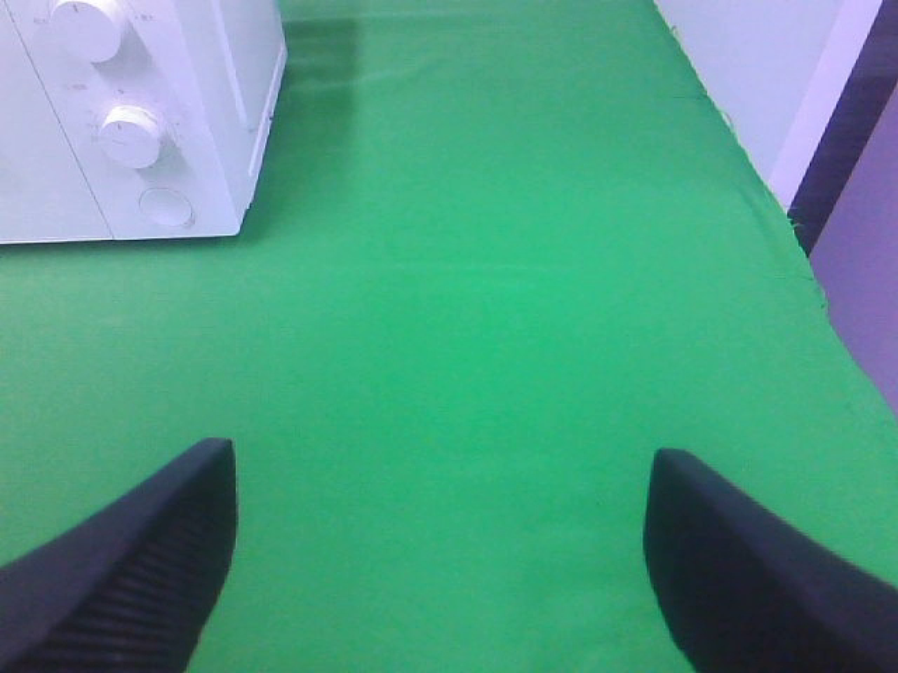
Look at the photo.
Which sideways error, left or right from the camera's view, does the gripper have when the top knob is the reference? right
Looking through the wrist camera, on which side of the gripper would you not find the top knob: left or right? right
